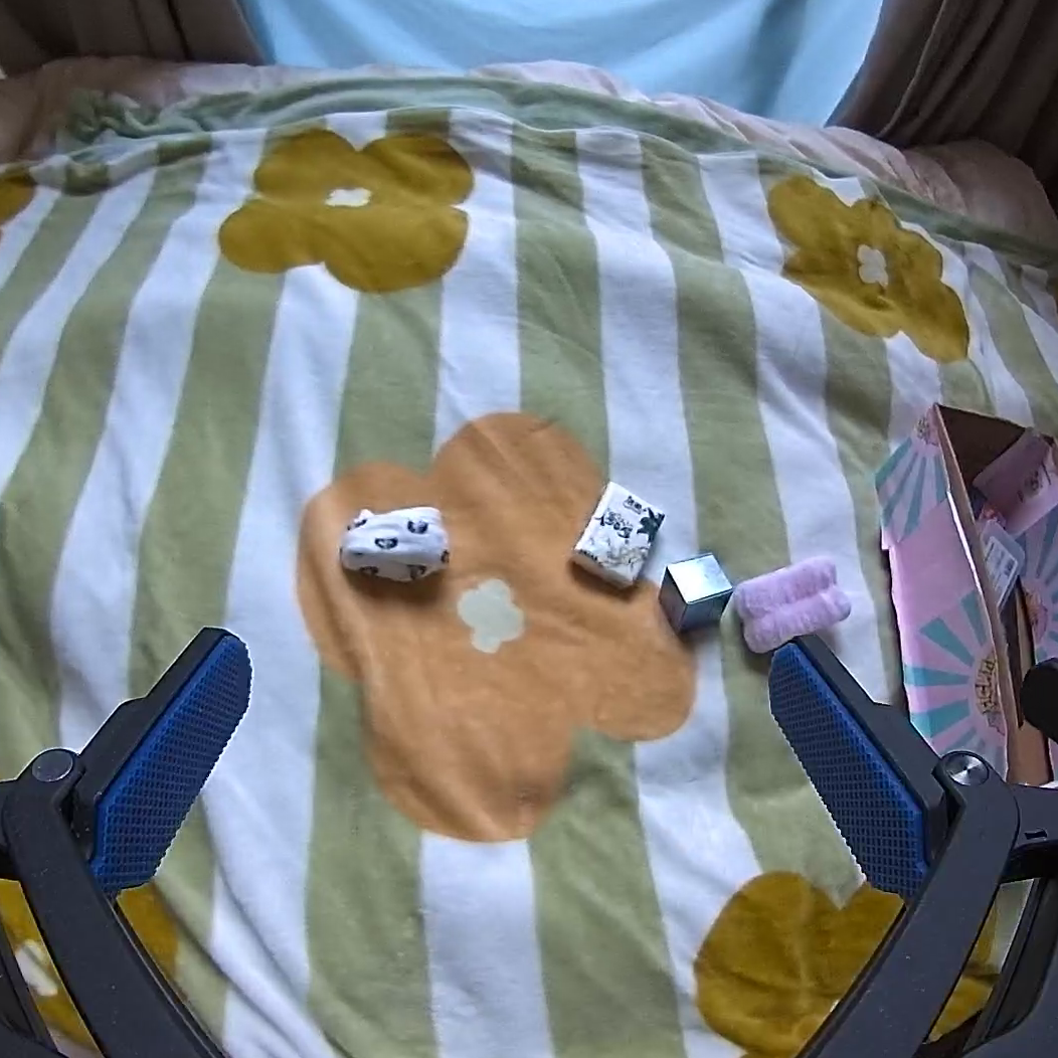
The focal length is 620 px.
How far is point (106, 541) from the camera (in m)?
0.37
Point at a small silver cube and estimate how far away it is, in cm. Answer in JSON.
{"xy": [696, 590], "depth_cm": 39.2}
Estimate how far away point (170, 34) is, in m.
0.67
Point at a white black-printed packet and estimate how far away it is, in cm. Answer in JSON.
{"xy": [619, 535], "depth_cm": 42.5}
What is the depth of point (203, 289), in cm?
48.5
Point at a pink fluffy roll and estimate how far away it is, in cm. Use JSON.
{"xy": [791, 602], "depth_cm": 38.4}
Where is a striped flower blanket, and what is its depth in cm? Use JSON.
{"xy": [513, 329], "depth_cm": 51.1}
